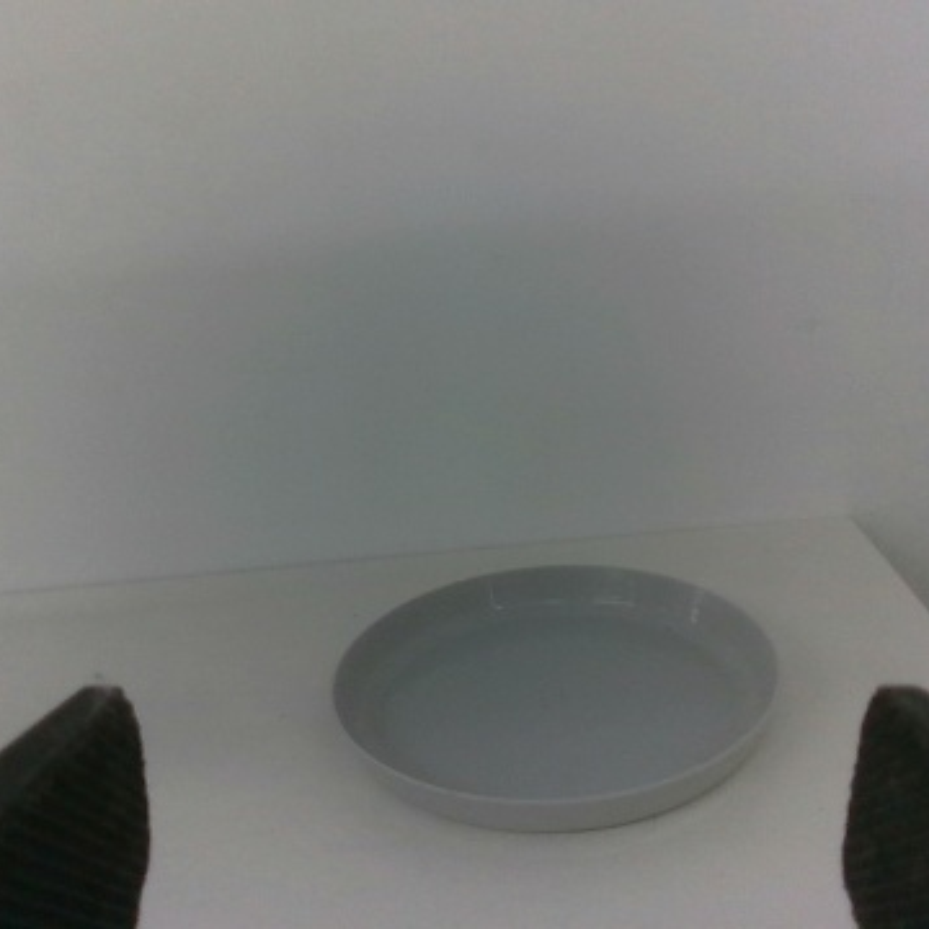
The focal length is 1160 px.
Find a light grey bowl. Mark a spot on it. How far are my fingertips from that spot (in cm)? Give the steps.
Where the fingertips would meet: pixel (491, 785), depth ~ 11.9 cm
Light grey bowl: pixel (553, 695), depth ~ 50.6 cm
Ahead = object depth - fingertip depth = 50.6 - 11.9 = 38.7 cm
Right of the fingertips ~ 5.1 cm
Down from the fingertips ~ 6.6 cm
Distance = sqrt(ahead**2 + right**2 + down**2) = sqrt(38.7**2 + 5.1**2 + 6.6**2) = 39.6 cm
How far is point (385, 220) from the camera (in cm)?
59.1
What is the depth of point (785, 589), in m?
0.583
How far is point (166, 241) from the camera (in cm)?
59.6
